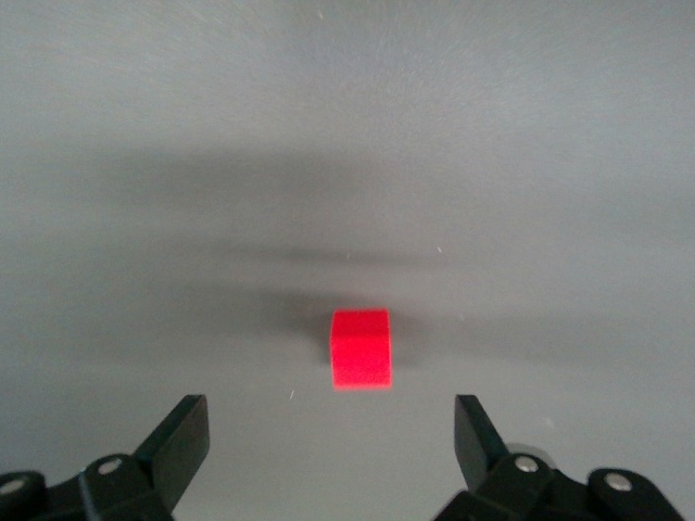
longest extent of the cube at [359, 348] (cm) = 4.9
sensor-to-cube at [359, 348] distance (cm) = 23.5
the cube at [359, 348] real width (cm) = 3.5
